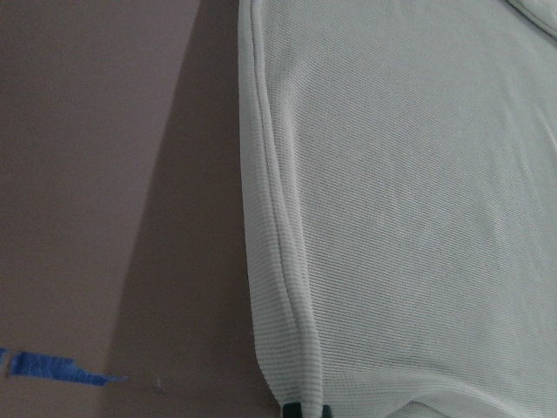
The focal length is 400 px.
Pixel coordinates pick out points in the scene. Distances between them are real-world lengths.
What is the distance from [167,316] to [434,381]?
0.624 ft

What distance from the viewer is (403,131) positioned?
0.296 meters

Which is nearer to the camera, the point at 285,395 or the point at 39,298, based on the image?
the point at 285,395

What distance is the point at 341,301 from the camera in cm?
25.9

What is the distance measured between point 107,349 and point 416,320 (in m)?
0.202

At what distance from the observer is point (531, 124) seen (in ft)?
1.223

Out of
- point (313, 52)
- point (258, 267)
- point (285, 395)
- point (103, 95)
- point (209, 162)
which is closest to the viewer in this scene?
point (285, 395)

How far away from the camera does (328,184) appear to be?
0.864 feet

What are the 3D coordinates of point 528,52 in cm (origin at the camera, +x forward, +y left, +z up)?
(38.3, -23.8, 15.1)

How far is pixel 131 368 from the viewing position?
0.657 feet

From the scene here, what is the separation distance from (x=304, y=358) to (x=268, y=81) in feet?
0.551

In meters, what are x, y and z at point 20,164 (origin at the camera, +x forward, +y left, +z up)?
(0.188, 0.120, 0.022)

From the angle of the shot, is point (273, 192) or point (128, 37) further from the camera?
point (128, 37)

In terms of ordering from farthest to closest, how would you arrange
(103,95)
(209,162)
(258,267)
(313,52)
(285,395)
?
(313,52)
(209,162)
(103,95)
(258,267)
(285,395)

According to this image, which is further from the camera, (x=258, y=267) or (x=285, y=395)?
(x=258, y=267)

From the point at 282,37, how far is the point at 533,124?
0.262m

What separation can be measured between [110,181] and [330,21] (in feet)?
0.600

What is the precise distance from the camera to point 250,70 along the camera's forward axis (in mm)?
233

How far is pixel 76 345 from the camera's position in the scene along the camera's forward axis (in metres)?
0.190

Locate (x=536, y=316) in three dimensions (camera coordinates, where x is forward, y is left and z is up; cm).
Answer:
(35.0, -22.4, -9.1)

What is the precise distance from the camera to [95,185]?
20.1 cm

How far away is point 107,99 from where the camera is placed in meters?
0.208

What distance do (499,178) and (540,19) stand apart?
0.178 meters
